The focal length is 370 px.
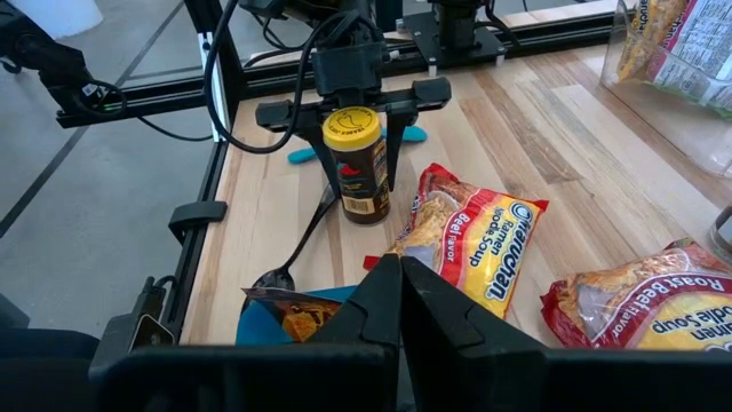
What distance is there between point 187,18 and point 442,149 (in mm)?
3969

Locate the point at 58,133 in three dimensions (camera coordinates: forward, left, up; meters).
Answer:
(2.278, 1.901, 0.456)

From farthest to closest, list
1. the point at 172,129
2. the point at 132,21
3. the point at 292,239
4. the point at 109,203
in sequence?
1. the point at 132,21
2. the point at 172,129
3. the point at 109,203
4. the point at 292,239

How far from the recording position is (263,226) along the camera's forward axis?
0.391 metres

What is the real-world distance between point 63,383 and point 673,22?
3.104 feet

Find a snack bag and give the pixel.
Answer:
(300, 318)

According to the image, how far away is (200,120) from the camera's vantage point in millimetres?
2191

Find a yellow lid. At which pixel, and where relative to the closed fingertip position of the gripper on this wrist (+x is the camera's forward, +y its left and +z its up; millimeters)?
(351, 126), offset (197, 23, 85)

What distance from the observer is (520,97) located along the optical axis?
51.1 cm

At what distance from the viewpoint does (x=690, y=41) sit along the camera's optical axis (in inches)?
16.84

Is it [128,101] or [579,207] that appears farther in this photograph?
[128,101]

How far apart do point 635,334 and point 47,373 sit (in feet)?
2.448

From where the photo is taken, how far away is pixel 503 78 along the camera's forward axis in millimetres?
554

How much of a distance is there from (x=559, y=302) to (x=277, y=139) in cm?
38.6

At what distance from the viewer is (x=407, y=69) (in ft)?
1.926

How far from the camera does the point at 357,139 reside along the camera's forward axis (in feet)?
0.981

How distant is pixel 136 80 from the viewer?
269.0cm

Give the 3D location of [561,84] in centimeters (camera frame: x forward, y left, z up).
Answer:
(52.6, -27.7, 17.5)

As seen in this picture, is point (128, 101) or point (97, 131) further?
point (97, 131)
